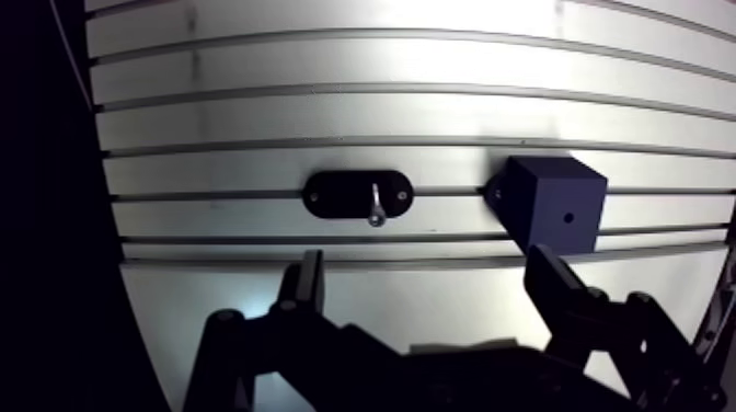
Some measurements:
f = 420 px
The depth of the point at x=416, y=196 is 405 millimeters.
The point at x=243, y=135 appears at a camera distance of 382 millimeters.
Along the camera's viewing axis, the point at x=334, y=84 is 371 millimeters out.
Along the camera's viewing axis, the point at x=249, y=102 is 371 millimeters out.
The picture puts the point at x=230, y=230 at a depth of 419 millimeters.
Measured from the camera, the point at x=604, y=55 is 347 millimeters away.
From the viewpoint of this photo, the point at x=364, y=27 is 344 millimeters away.
